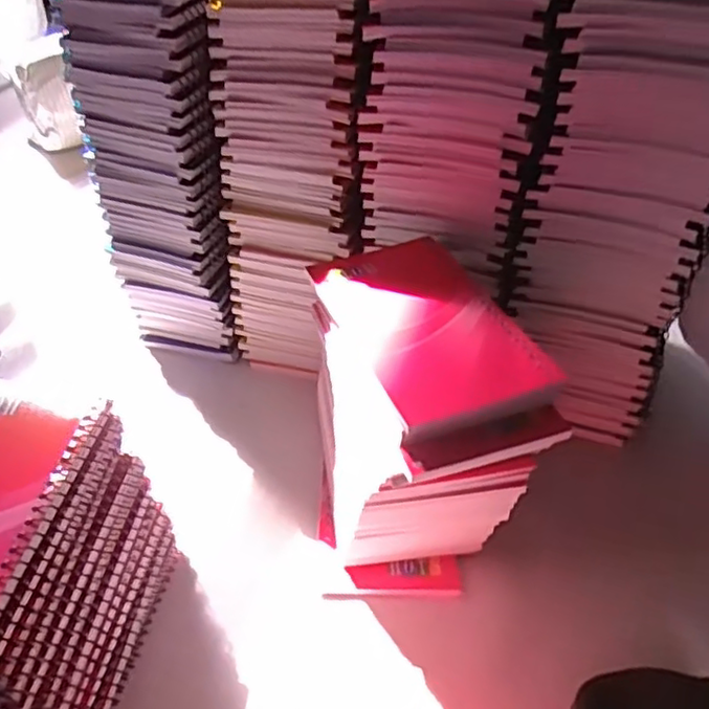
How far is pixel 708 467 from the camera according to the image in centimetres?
47.3

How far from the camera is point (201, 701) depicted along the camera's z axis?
1.156 ft

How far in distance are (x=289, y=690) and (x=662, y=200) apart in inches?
12.34

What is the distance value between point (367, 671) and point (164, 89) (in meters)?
0.35

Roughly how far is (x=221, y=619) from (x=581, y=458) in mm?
259

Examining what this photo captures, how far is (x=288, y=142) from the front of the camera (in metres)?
0.41

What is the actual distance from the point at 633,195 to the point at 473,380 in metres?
0.13

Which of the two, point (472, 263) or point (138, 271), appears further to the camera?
point (138, 271)

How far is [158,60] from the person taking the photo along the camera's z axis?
39.1 cm

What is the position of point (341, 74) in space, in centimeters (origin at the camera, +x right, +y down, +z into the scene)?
(-0.7, -15.6, 37.8)

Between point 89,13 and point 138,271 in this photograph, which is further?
point 138,271

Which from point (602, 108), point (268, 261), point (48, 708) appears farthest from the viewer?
point (268, 261)

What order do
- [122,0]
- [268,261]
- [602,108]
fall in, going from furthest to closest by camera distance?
[268,261], [122,0], [602,108]

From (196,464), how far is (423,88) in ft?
0.90

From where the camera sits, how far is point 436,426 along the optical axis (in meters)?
0.31

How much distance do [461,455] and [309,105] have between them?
0.708ft

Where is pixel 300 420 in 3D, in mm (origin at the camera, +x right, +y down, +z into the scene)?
(-42, 51, 530)

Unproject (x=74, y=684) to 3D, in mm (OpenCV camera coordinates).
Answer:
(-123, 144, 300)

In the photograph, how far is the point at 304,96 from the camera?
391 mm

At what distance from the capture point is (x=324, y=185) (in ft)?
1.37

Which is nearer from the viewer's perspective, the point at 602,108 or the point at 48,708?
the point at 48,708

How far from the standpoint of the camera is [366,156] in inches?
15.48

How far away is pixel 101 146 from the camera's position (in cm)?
44.8
